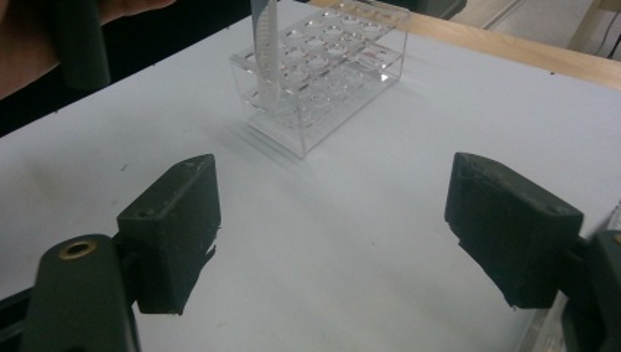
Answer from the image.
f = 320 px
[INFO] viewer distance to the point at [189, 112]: 34.2 cm
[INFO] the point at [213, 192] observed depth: 9.2 cm
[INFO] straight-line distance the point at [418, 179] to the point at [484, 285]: 9.0 cm
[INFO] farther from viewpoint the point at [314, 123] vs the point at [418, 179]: The point at [314, 123]
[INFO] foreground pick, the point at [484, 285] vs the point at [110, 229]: The point at [484, 285]
